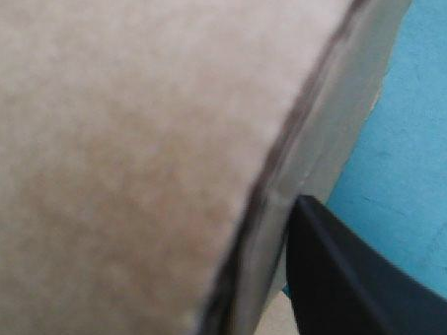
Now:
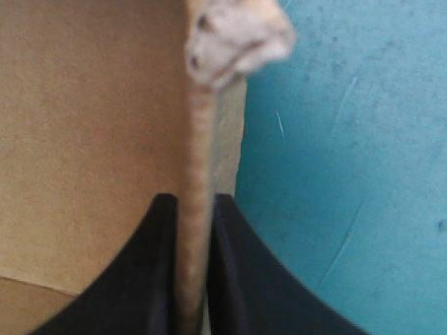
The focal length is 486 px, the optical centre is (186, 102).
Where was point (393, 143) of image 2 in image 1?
[433, 22]
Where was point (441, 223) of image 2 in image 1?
out of view
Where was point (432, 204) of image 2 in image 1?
out of view
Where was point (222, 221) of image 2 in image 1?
on the gripper
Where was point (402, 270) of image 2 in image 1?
[414, 137]
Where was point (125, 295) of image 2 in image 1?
on the gripper
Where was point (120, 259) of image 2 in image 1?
on the gripper
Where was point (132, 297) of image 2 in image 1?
on the gripper
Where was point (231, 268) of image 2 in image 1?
on the gripper
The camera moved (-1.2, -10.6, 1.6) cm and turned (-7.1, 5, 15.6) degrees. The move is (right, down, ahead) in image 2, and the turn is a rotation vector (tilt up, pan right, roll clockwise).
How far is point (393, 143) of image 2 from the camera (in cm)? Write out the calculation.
Same point in image 1: (433, 22)
Lens distortion: small
With the camera's turn undone = (433, 22) rotated by (7.1, -5, -15.6) degrees = (352, -95)
Shift in y = -95 - 143 = -238 px
Pixels from centre = -95 - 102 = -197 px
Depth = (focal length · move down - pixels from centre · move ahead) / shift = (486 · (-10.6) - (-197) · 1.6) / (-238) = (-5151.6 - (-315.2)) / (-238) = -4836.4 / (-238) = 20.3 cm
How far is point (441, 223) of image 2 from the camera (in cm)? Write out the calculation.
Same point in image 1: out of view, so can't triangulate
Estimated depth ≈ 20.0 cm
